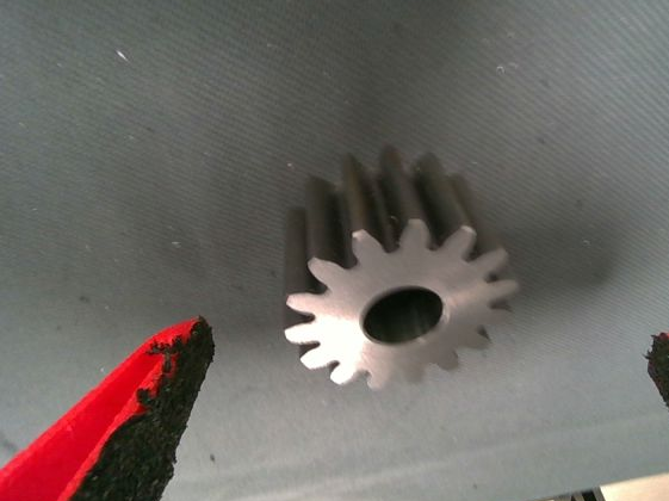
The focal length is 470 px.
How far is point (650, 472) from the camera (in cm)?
21.3
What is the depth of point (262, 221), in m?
0.094
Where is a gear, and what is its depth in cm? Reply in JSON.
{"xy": [401, 289], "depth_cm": 8.0}
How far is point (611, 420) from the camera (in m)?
0.173
